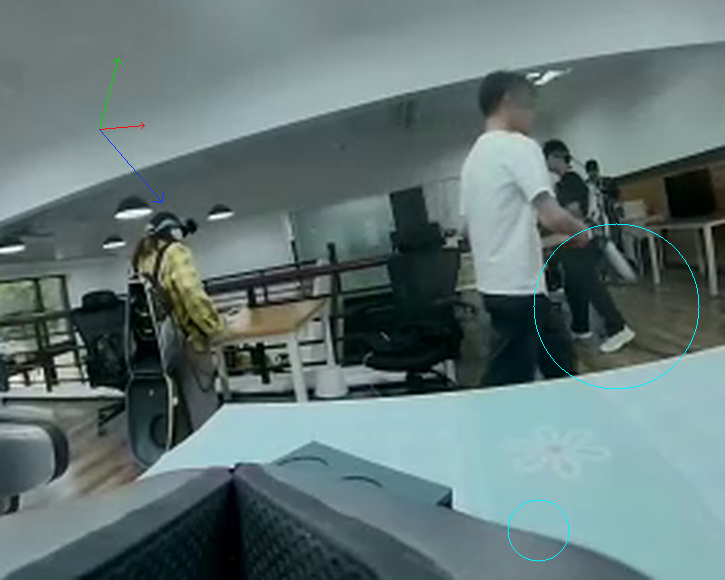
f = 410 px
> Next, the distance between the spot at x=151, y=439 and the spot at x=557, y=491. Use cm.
167
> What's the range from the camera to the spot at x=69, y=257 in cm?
499
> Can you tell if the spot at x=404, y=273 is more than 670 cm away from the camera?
no
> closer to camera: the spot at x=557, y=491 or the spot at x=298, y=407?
spot at x=557, y=491
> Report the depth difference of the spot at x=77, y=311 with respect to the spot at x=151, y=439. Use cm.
128
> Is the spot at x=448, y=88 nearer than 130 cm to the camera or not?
no
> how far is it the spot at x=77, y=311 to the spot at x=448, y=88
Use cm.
353
